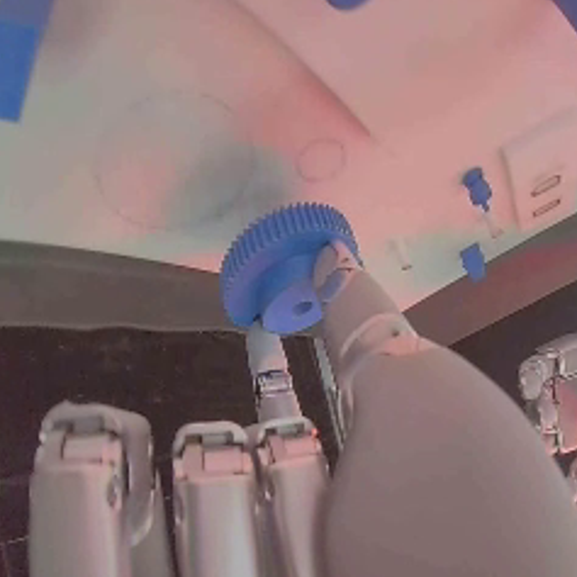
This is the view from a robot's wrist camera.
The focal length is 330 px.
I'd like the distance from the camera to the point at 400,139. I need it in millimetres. 137
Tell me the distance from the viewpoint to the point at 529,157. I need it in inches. 6.5
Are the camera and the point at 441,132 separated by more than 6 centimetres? Yes
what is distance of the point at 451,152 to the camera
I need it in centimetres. 16.6
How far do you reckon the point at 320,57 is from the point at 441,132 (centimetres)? 8.6
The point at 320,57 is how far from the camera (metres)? 0.099
